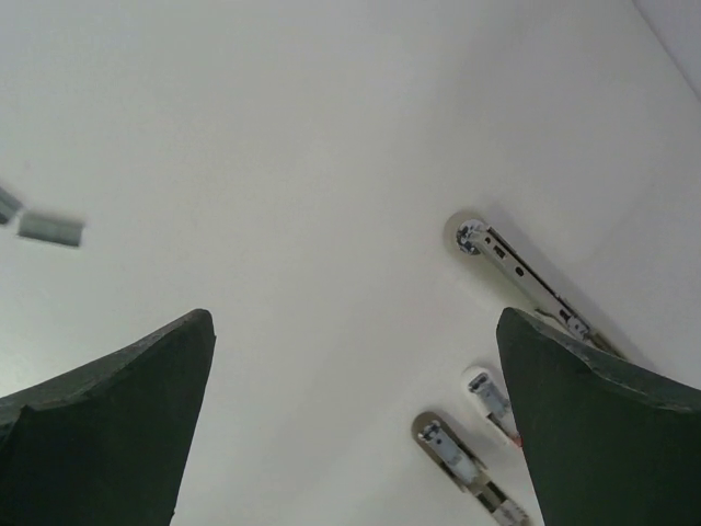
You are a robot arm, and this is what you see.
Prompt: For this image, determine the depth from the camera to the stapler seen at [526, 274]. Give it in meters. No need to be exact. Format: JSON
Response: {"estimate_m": 0.36}

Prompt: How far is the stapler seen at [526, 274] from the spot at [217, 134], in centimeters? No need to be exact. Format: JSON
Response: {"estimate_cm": 25}

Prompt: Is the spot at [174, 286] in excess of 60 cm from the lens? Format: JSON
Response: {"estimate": false}

